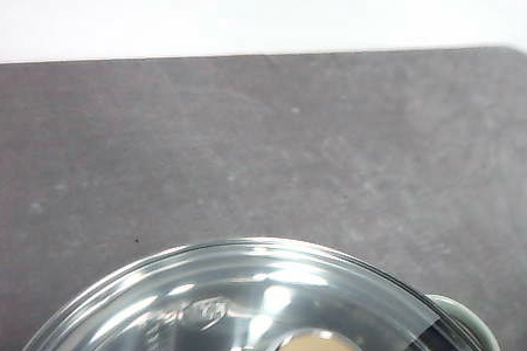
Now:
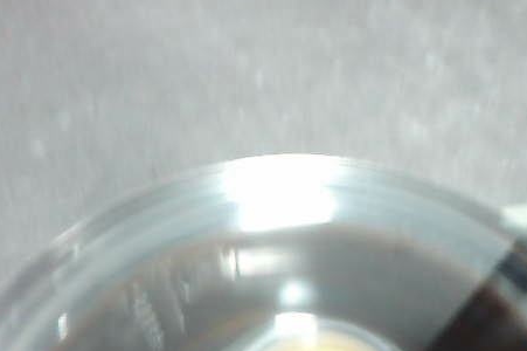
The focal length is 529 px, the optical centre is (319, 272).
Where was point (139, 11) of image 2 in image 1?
[135, 112]
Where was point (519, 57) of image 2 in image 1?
[433, 194]
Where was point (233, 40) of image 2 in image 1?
[212, 147]
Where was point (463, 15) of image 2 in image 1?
[393, 157]
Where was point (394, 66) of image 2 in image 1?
[339, 186]
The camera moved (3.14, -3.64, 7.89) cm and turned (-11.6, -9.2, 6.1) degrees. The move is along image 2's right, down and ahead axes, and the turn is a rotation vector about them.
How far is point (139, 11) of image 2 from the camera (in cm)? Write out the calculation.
In image 1: (135, 112)
Lens distortion: small
Corrected for the turn = (135, 112) rotated by (11.6, 9.2, -6.1) degrees = (193, 14)
Parallax in x = 193 - 139 = 54 px
Pixels from centre = 193 - 319 = -126 px
Depth = (focal length · move right - pixels from centre · move ahead) / parallax = (529 · 3.14 - (-126) · 7.89) / 54 = (1661.06 - (-994.14)) / 54 = 2655.2 / 54 = 49.2 cm
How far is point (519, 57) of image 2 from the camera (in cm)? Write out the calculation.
In image 1: (433, 194)
Lens distortion: small
Corrected for the turn = (433, 194) rotated by (11.6, 9.2, -6.1) degrees = (519, 54)
Parallax in y = 54 - 57 = -3 px, too small to triangulate
Depth ≈ 49.3 cm
